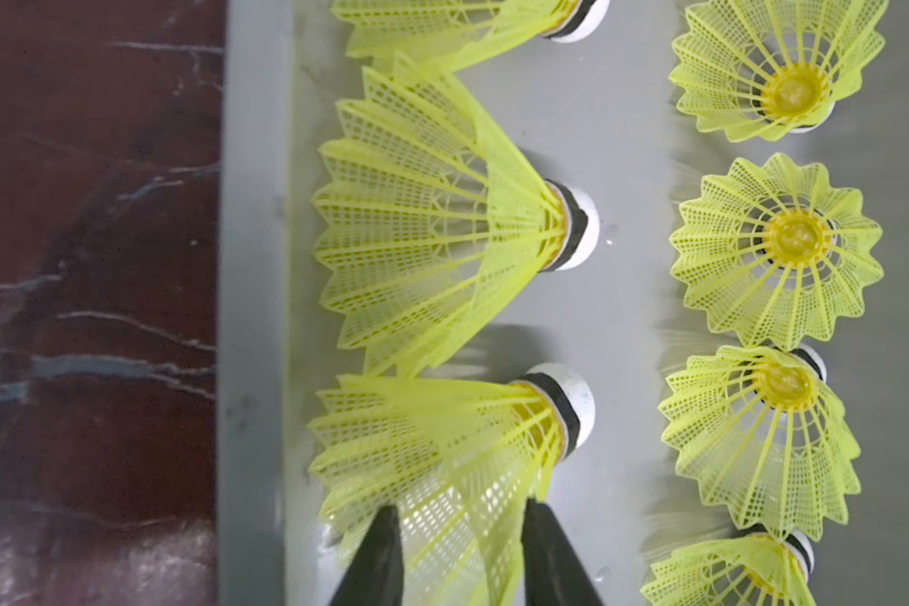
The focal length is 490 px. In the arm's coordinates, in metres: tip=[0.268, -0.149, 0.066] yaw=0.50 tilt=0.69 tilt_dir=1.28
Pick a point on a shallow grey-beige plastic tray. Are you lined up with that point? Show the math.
Shallow grey-beige plastic tray: pixel (583, 99)
Where the gripper would land if it went straight down: (460, 522)
Error right in the picture ≈ 0.076 m
Error up in the picture ≈ 0.097 m
Picture right, in the arm's axes = (cos(yaw), sin(yaw)) = (cos(0.50), sin(0.50)) = (0.878, 0.479)
Picture up, in the arm's axes = (-sin(yaw), cos(yaw)) = (-0.479, 0.878)
Move = error right · picture right + error up · picture up = 0.076 · (0.878, 0.479) + 0.097 · (-0.479, 0.878) = (0.020, 0.122) m
Goal = tip + move = (0.268, -0.149) + (0.020, 0.122) = (0.288, -0.027) m
Length of the move = √(0.020² + 0.122²) = 0.124 m
Lined up (within 0.02 m)? 0.124 ≥ 0.02, so no
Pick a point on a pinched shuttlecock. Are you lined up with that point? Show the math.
Pinched shuttlecock: pixel (773, 239)
Where the gripper would land if it went straight down: (460, 522)
Error right in the picture ≈ 0.176 m
Error up in the picture ≈ 0.052 m
Picture right, in the arm's axes = (cos(yaw), sin(yaw)) = (cos(0.50), sin(0.50)) = (0.878, 0.479)
Picture up, in the arm's axes = (-sin(yaw), cos(yaw)) = (-0.479, 0.878)
Move = error right · picture right + error up · picture up = 0.176 · (0.878, 0.479) + 0.052 · (-0.479, 0.878) = (0.130, 0.130) m
Goal = tip + move = (0.268, -0.149) + (0.130, 0.130) = (0.398, -0.019) m
Length of the move = √(0.130² + 0.130²) = 0.184 m
Lined up (within 0.02 m)? 0.184 ≥ 0.02, so no
